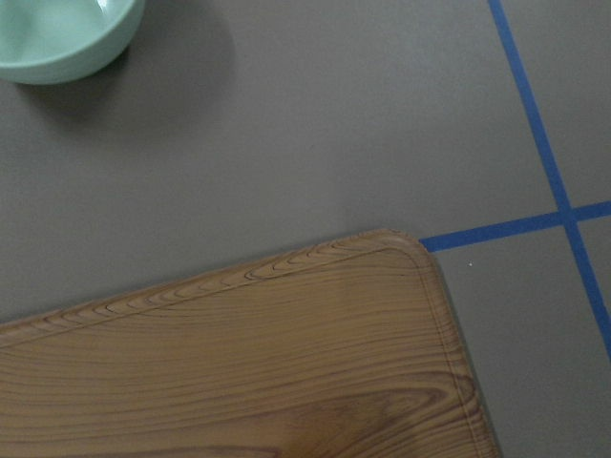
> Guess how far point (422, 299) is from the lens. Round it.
11 in.
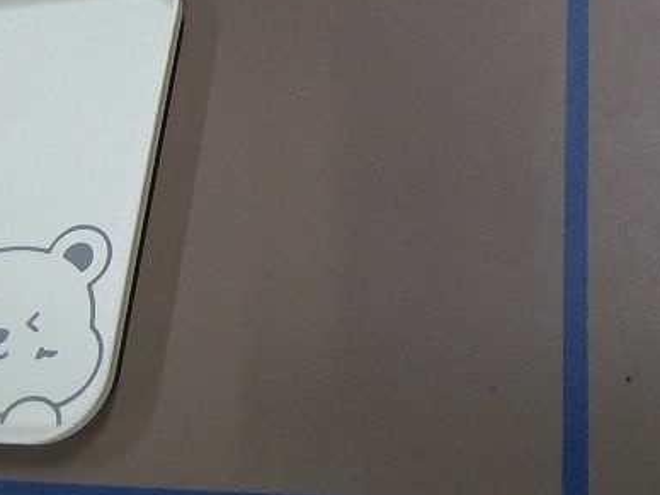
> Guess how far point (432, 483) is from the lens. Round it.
12 in.
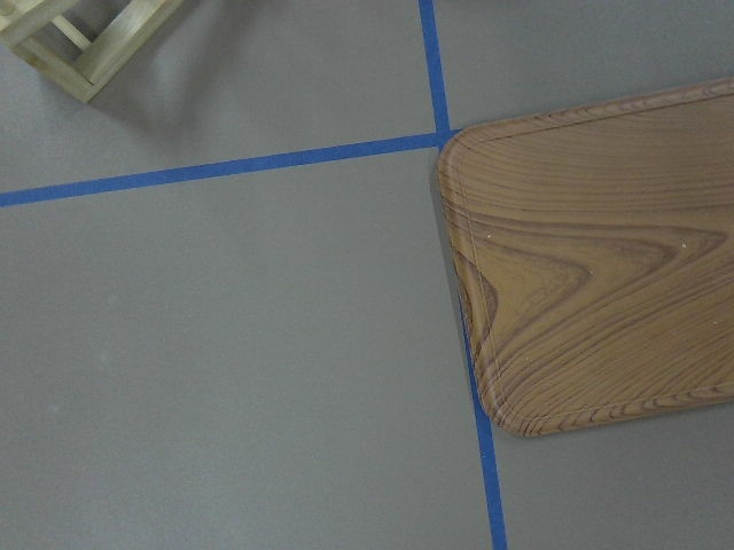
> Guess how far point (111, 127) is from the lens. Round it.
15 in.
